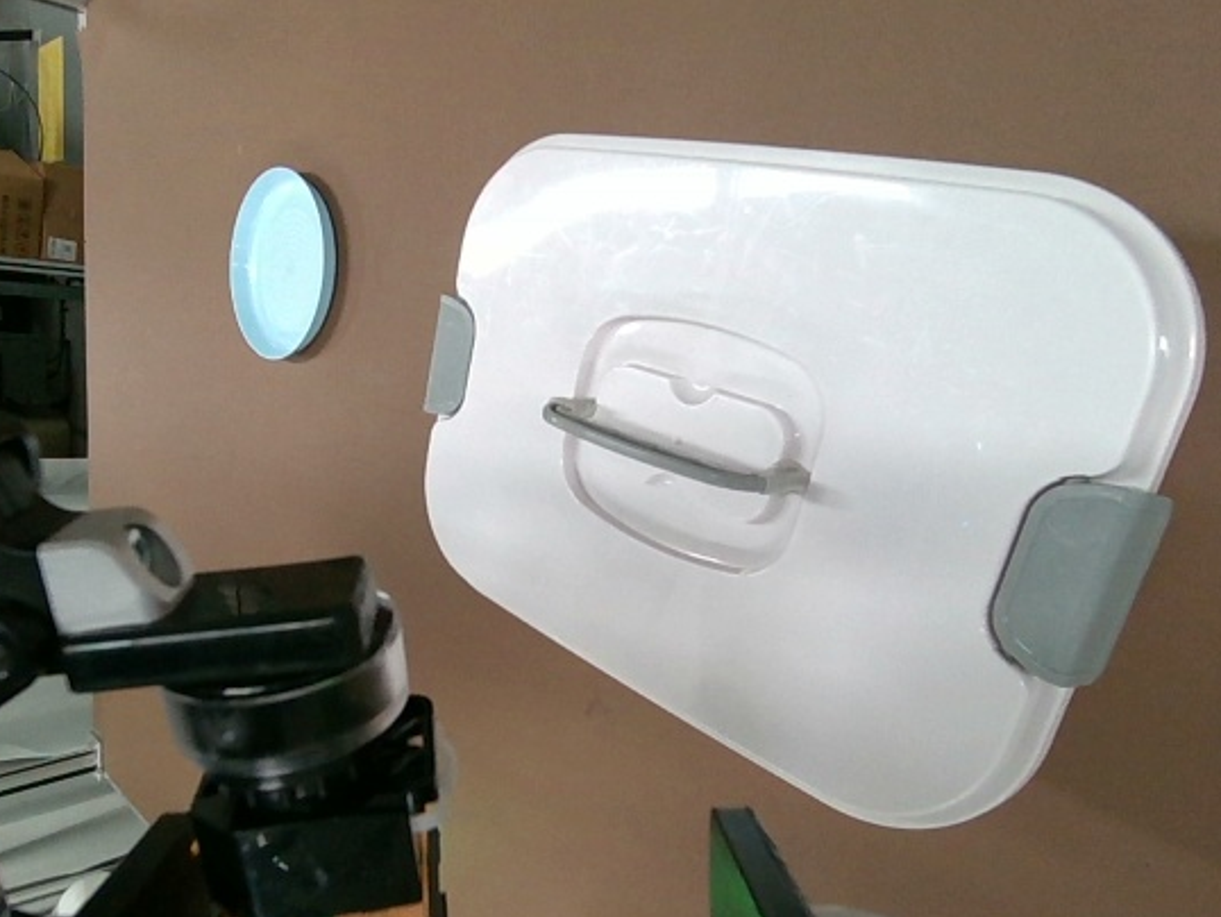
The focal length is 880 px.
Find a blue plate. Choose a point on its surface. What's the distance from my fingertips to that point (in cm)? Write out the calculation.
Where the fingertips would meet: at (458, 827), depth ~ 16.4 cm
Blue plate: at (280, 259), depth ~ 88.5 cm
Forward = object depth - fingertip depth = 88.5 - 16.4 = 72.1 cm
Right of the fingertips ~ -22.7 cm
Down from the fingertips ~ -31.0 cm
Total distance = sqrt(forward**2 + right**2 + down**2) = sqrt(72.1**2 + (-22.7)**2 + (-31.0)**2) = 81.7 cm
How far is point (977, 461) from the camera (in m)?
0.29
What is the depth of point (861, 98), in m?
0.46
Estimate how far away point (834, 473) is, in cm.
32.7
